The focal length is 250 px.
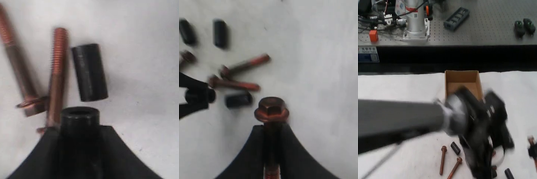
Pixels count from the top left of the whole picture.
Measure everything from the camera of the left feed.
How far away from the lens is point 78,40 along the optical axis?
148 mm

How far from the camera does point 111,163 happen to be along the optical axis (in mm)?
87

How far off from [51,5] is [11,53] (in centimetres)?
3.7

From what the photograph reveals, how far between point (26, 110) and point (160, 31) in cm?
9.2

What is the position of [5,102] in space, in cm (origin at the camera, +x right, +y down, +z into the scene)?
(-5.3, 0.8, 15.7)

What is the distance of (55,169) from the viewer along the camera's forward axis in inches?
3.66

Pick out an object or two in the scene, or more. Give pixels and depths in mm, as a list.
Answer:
- black cylindrical sleeve (79, 161): 106 mm

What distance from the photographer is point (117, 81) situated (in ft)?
0.501

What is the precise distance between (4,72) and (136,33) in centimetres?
8.3

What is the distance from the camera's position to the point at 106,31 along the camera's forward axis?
14.6 centimetres

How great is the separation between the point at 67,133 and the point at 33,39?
0.223ft

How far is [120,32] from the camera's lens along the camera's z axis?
5.75 inches

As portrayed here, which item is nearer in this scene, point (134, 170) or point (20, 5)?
point (134, 170)

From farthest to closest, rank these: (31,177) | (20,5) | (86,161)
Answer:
1. (20,5)
2. (86,161)
3. (31,177)

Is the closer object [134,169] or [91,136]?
[134,169]

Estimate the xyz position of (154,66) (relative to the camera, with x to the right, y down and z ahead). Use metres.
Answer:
(0.038, -0.013, 0.150)

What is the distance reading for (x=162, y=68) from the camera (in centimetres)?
15.0

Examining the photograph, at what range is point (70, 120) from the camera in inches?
4.13
